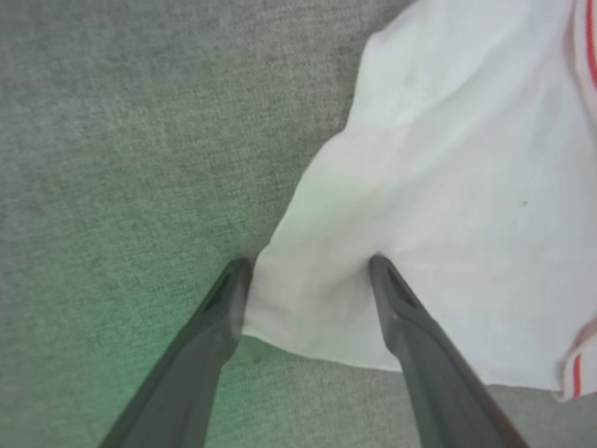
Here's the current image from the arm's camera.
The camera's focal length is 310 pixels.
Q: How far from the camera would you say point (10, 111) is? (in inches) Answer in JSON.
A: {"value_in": 3.2}
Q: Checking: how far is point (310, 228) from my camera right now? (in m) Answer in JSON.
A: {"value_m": 0.092}
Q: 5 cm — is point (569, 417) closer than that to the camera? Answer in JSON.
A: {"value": false}
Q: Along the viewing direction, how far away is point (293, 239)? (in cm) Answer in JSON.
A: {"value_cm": 9.2}
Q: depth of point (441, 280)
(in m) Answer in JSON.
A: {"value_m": 0.102}
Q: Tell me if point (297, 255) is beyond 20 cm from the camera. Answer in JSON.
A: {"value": false}
